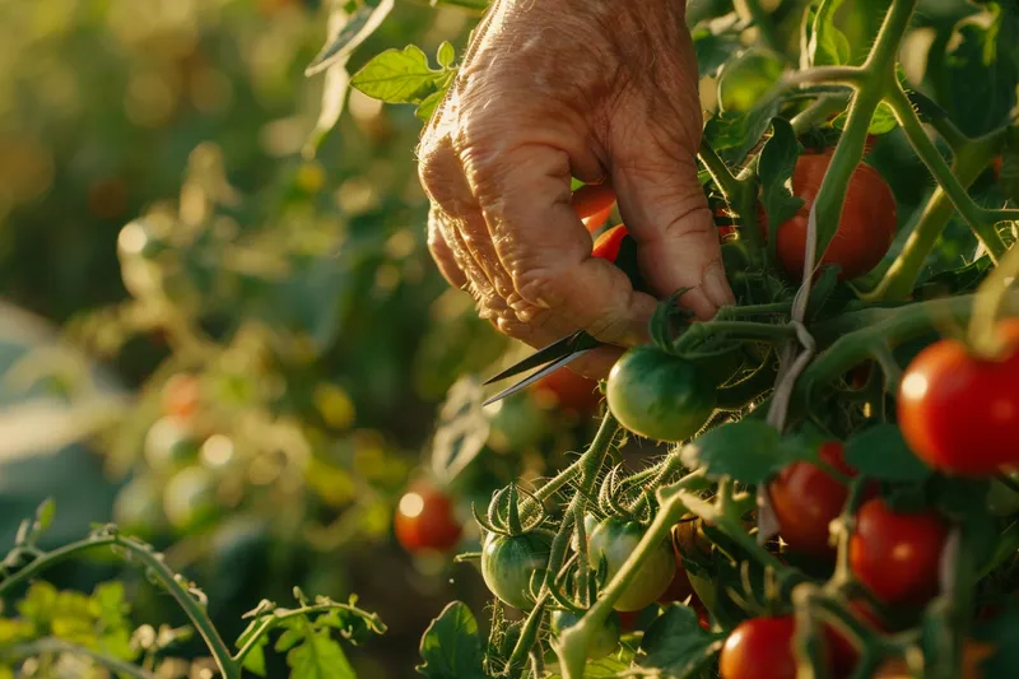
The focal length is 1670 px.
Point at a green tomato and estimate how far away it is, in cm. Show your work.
Location: (660, 394)
Edges: (609, 375), (711, 414)
Apparent size = √((711 − 609)² + (414 − 375)²) = 109 px
Actual size ≈ 3.7 cm
Depth = focal length × actual size / apparent size = 1670 × 3.7 / 109 = 56.7 cm
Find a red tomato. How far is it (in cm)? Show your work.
Location: (852, 226)
Edges: (762, 231), (894, 210)
Apparent size = √((894 − 762)² + (231 − 210)²) = 134 px
Actual size ≈ 5.3 cm
Depth = focal length × actual size / apparent size = 1670 × 5.3 / 134 = 66.1 cm
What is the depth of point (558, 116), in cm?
67.7
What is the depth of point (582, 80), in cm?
68.3
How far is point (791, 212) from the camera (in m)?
0.621
